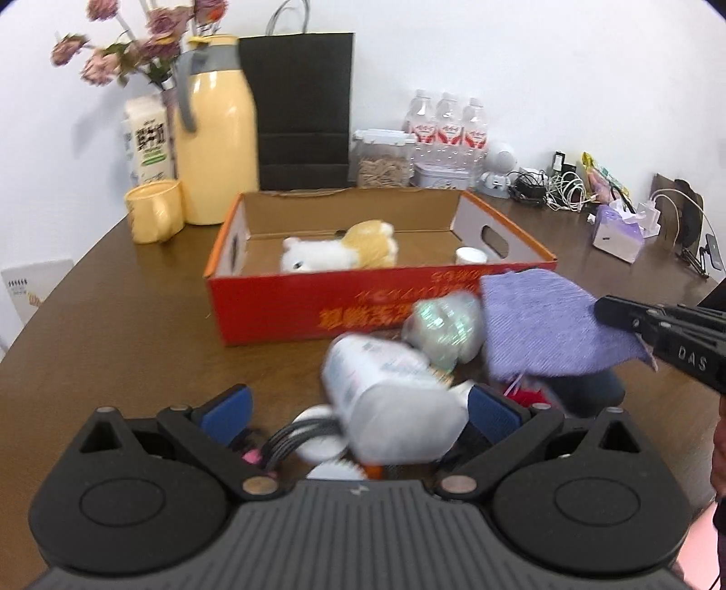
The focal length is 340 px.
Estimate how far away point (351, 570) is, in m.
0.039
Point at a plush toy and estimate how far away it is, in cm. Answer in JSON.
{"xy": [369, 244], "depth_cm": 33.1}
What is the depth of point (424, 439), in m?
0.181
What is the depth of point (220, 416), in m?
0.109
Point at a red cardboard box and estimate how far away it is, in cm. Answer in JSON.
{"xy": [258, 304], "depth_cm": 25.8}
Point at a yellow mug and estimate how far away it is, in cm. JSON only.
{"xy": [152, 204], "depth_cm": 40.8}
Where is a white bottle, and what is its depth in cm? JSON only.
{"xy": [475, 125], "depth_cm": 65.9}
